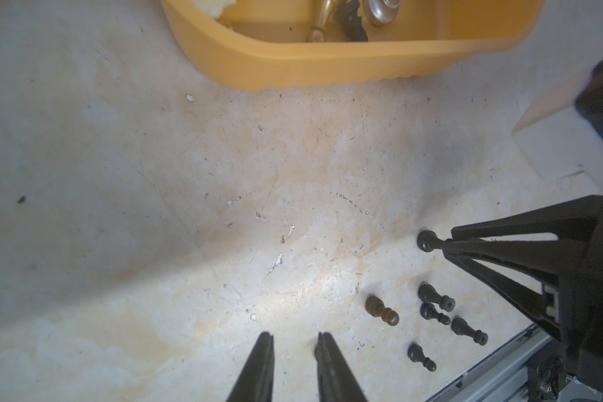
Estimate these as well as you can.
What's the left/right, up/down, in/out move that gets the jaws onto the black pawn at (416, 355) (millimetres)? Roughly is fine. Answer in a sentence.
From the current fingertip position, the black pawn at (416, 355) is reached by moving 124 millimetres right, 126 millimetres down and 71 millimetres forward.
